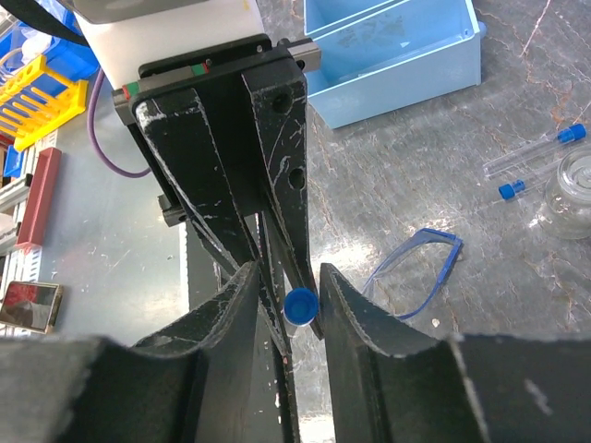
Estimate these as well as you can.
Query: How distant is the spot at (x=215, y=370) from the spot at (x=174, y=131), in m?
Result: 0.08 m.
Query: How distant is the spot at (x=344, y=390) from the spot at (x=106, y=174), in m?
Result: 0.66 m.
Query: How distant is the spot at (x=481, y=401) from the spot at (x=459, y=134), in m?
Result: 0.38 m.
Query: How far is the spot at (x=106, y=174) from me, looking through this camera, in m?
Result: 0.63 m.
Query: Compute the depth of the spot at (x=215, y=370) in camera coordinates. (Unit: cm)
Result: 6 cm.
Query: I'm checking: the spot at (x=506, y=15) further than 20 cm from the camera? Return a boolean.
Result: True
